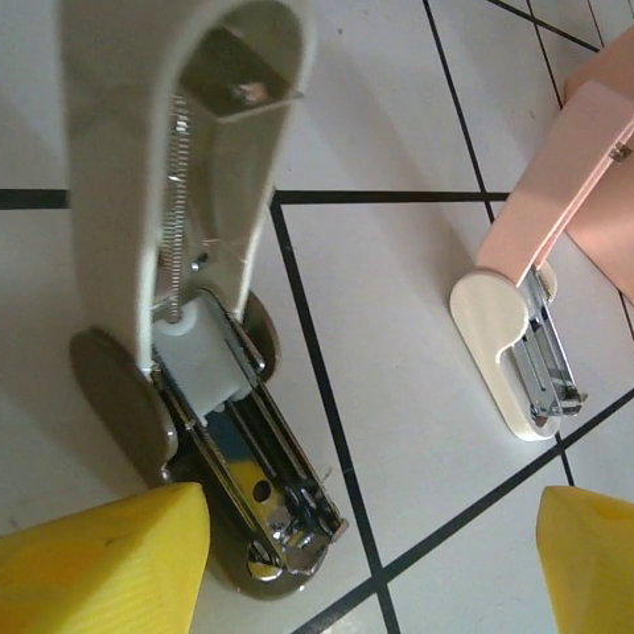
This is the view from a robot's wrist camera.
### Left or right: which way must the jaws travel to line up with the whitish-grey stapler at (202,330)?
Left

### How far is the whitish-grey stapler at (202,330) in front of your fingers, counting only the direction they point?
1.0 cm

